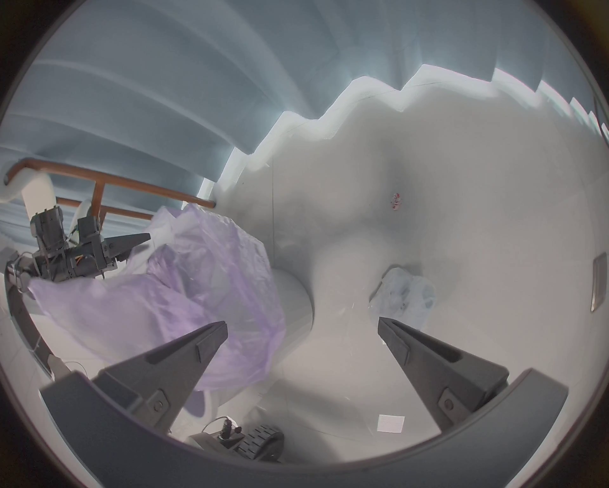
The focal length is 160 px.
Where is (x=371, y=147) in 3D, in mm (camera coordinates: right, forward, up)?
(132, 279, 189)

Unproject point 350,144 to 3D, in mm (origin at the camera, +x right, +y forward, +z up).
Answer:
(95, 300, 206)

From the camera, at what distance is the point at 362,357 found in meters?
0.254

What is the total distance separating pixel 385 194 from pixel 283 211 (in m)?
0.221

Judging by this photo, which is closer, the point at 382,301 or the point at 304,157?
the point at 382,301

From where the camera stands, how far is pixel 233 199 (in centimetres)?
48.4

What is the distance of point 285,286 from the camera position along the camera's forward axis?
30.1 cm

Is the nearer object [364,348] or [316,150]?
[364,348]

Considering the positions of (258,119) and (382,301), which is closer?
(382,301)

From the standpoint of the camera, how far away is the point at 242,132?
1.177ft

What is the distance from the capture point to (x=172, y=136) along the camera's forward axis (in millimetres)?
323

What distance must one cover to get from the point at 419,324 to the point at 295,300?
0.666 feet

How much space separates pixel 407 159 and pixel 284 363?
49.1cm

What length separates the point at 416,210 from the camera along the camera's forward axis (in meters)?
0.239

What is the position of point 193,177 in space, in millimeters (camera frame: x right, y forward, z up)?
(-417, 525, 257)

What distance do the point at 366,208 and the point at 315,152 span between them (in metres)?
0.174

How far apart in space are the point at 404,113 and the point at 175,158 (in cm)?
60.1

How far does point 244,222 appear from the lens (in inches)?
17.53

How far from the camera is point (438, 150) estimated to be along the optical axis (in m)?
0.219

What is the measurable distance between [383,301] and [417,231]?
0.126 m

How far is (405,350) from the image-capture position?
6.6 centimetres
